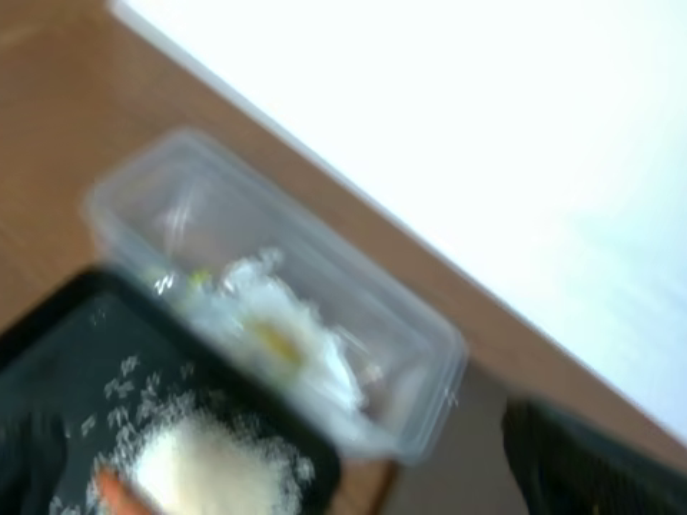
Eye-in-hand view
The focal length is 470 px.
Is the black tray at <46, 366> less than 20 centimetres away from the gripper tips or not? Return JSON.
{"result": false}

